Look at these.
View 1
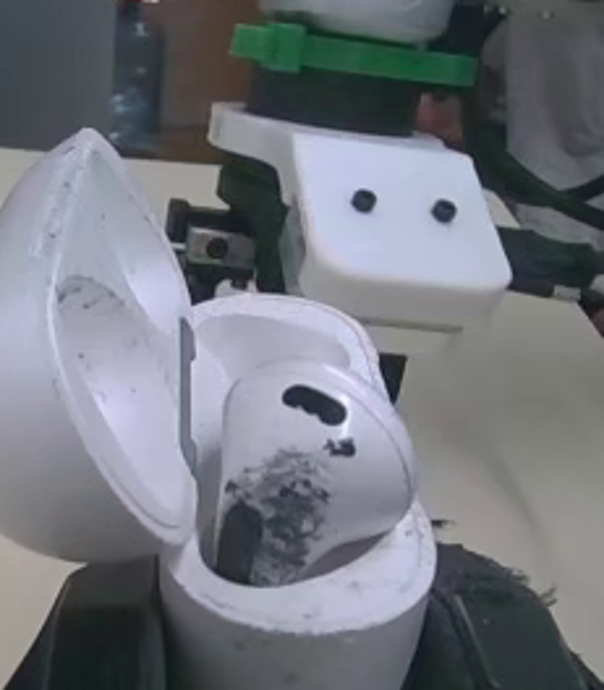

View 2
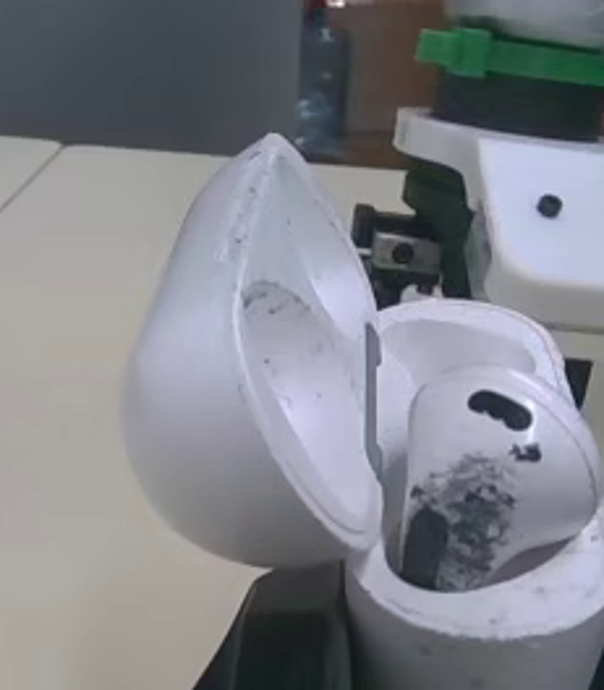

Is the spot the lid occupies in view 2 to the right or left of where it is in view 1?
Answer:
right
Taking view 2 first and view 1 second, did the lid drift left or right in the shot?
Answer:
left
